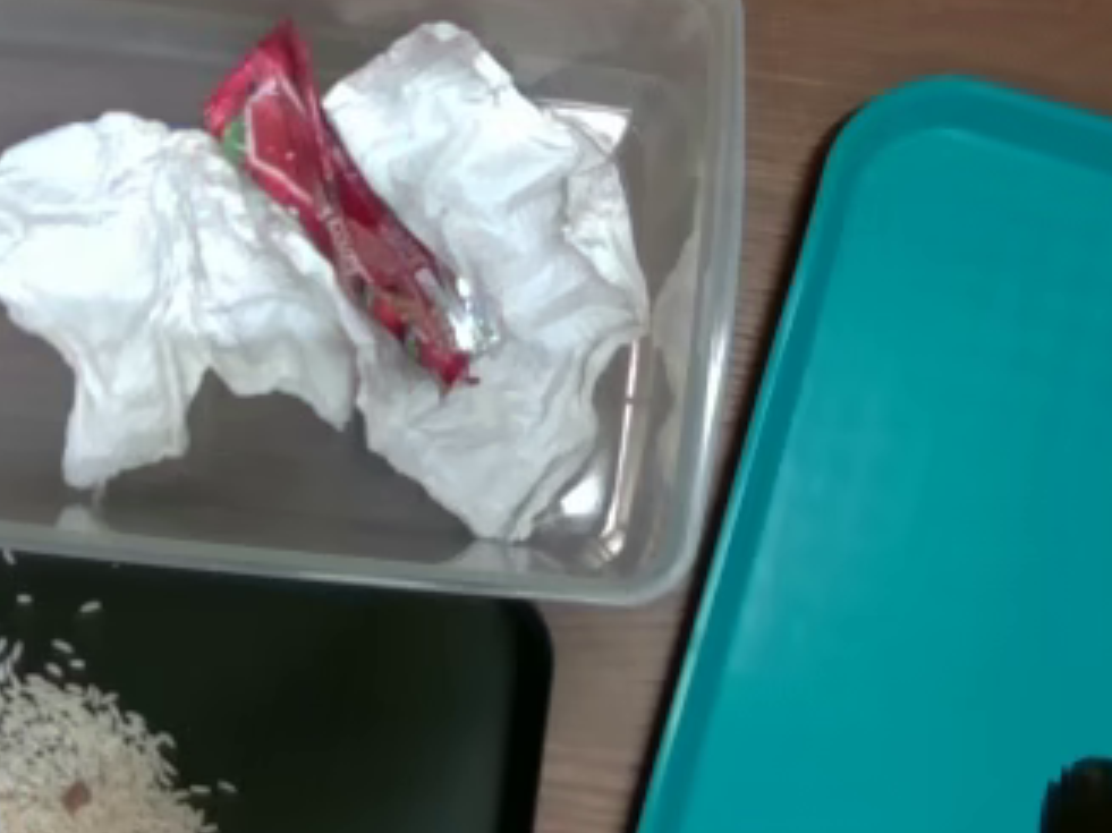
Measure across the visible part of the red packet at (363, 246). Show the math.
True size ≈ 12.7 cm
Edges: (243, 65), (455, 385)
Size in the image = √((455 - 243)² + (385 - 65)²) = 384 px
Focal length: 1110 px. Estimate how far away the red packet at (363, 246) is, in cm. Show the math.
Distance = focal length × true size / size in the image = 1110 × 12.7 / 384 = 36.7 cm
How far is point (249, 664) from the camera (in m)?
0.392
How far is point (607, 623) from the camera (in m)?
0.398
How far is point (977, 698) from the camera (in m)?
0.398
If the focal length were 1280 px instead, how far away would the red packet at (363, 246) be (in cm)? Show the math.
Distance = focal length × true size / size in the image = 1280 × 12.7 / 384 = 42.3 cm
